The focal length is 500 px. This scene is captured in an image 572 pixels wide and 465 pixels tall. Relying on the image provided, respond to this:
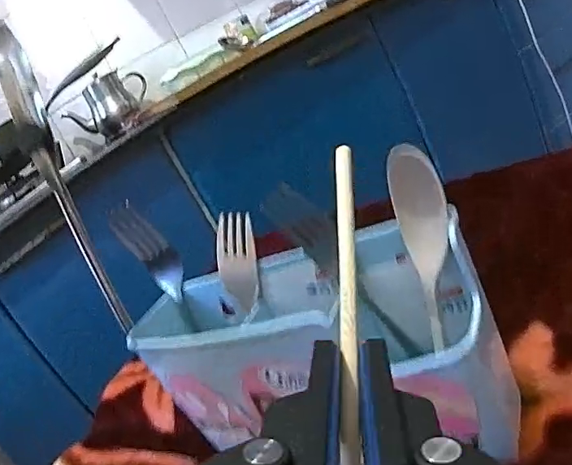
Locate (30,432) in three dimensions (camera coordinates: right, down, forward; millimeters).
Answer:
(-464, 350, 755)

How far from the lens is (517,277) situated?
0.313 m

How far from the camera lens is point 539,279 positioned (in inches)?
11.78

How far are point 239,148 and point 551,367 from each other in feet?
2.248

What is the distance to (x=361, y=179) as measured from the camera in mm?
958

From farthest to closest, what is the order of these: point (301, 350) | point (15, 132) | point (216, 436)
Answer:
point (216, 436) → point (15, 132) → point (301, 350)

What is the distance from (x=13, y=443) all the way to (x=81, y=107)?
79.2 centimetres

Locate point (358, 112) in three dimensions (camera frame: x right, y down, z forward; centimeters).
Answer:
(13.8, -23.1, 93.5)

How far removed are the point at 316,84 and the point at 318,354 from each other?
0.831 metres

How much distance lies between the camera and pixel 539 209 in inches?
14.39

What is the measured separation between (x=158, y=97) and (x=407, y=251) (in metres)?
1.149

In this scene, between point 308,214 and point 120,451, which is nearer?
point 308,214

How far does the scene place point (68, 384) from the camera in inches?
30.64

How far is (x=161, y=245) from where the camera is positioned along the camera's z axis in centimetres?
29.6

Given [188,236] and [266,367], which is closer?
[266,367]

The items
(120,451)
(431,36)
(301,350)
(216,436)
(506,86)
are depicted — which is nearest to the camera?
(301,350)

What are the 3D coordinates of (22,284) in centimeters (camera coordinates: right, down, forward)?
(-43.1, 8.3, 72.8)

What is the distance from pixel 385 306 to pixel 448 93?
35.34 inches

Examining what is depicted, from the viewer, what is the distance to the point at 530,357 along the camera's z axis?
25.0 centimetres

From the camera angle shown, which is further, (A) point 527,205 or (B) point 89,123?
(B) point 89,123

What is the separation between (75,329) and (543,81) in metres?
1.230

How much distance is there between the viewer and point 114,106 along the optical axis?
1129mm

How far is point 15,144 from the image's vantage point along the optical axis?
24.2cm
